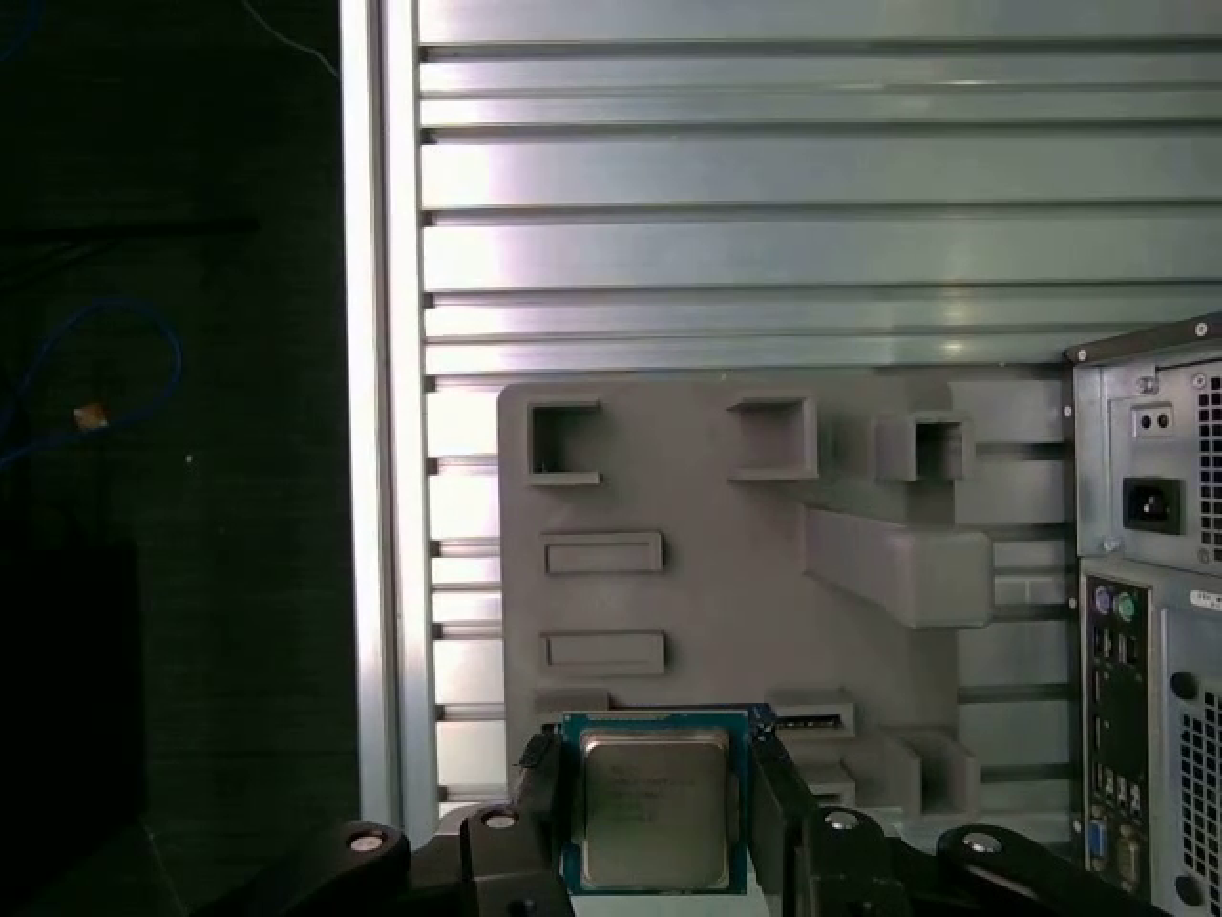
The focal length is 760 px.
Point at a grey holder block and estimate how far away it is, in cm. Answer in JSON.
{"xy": [927, 574], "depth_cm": 22.2}
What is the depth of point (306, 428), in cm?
120.3
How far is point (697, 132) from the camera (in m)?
0.366
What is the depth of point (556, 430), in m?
0.360
